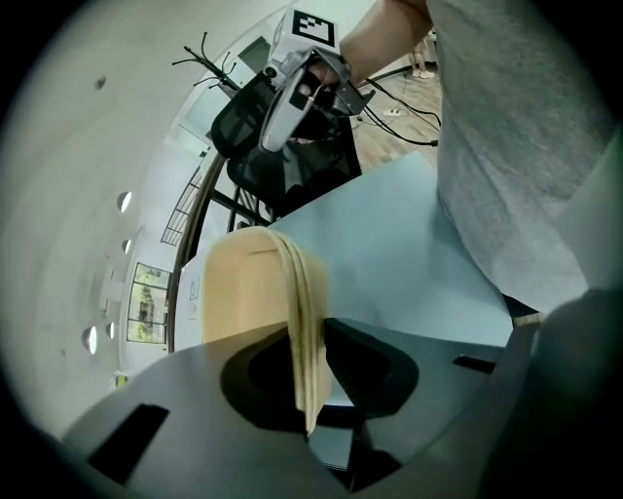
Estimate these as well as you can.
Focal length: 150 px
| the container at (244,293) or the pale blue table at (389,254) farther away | The pale blue table. |
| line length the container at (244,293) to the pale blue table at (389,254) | 31.4 cm. |
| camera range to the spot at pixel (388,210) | 35.7 cm. |
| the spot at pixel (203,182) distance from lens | 68.5 cm. |
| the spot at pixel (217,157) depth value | 82.7 cm. |
